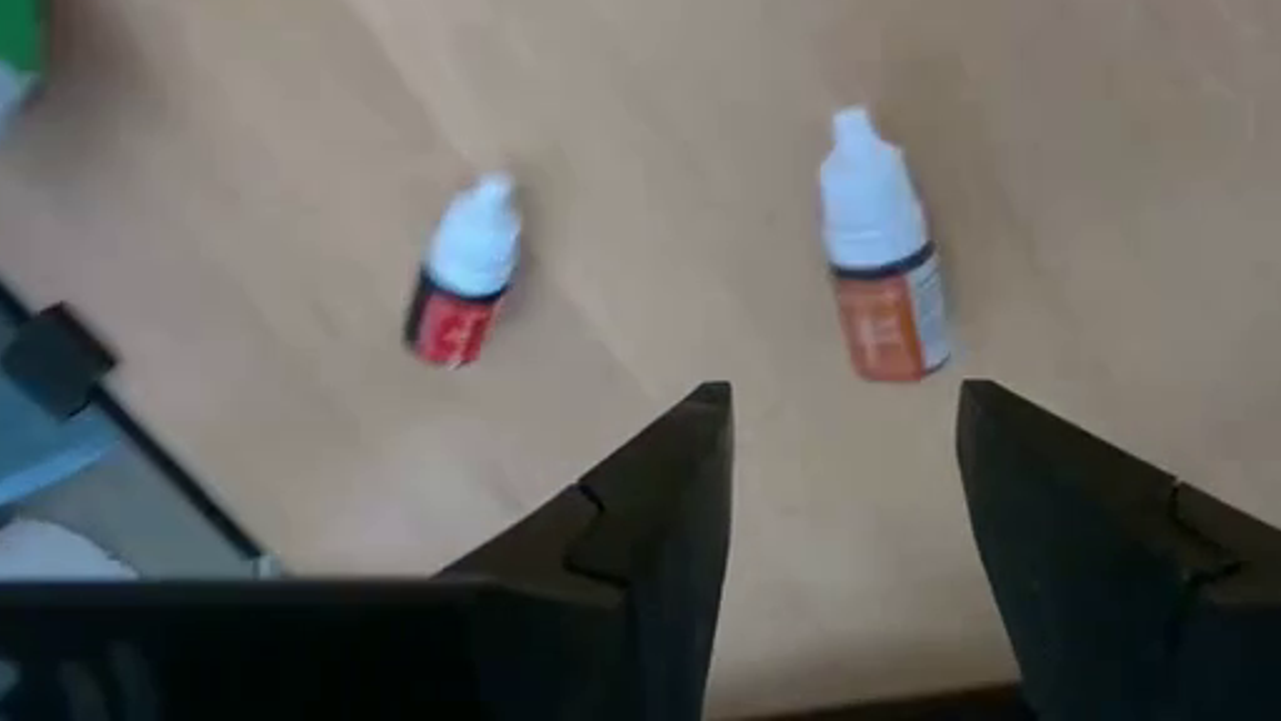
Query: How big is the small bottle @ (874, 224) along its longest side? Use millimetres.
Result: 48 millimetres
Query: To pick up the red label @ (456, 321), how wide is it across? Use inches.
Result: 0.5 inches
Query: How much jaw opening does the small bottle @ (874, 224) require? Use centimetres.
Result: 1.7 centimetres
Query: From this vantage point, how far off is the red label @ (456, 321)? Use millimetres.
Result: 176 millimetres
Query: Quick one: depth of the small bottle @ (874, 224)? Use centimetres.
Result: 13.2 centimetres
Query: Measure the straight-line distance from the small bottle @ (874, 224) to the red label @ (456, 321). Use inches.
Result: 3.8 inches
